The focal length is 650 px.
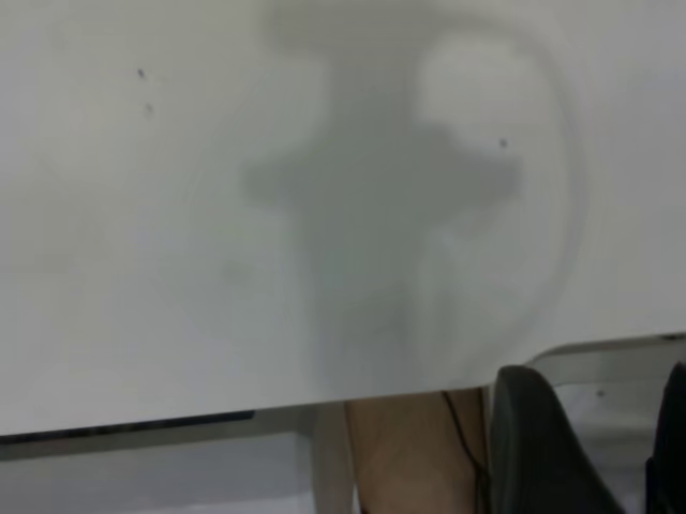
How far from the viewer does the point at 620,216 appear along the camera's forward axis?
0.39 metres

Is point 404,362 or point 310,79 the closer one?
point 310,79

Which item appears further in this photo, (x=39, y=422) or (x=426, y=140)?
(x=39, y=422)

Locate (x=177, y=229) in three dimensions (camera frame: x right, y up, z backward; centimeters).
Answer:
(-10.9, 2.2, -41.5)

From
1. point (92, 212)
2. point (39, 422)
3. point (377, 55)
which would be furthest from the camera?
point (39, 422)

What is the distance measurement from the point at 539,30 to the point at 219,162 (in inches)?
7.85

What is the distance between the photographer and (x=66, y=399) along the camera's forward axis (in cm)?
45.6

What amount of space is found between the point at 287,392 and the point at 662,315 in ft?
0.80

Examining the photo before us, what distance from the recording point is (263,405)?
17.59 inches

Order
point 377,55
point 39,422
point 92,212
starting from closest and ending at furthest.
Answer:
point 377,55
point 92,212
point 39,422

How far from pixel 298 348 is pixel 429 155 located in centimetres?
15.1

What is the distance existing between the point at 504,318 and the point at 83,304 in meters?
0.27

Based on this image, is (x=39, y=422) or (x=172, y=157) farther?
(x=39, y=422)

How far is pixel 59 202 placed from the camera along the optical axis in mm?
415

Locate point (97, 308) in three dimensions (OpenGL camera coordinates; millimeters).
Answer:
(-166, -29, -434)

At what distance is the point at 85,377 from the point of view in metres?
0.45

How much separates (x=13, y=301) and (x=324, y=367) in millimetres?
209

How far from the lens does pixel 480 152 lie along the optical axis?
15.29 inches

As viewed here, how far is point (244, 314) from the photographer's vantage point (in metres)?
0.43

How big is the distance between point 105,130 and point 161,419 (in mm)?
198

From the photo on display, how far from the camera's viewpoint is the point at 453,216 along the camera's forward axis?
0.40m

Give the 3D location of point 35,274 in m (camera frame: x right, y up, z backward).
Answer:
(-0.204, -0.006, -0.430)

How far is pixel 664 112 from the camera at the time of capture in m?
0.38
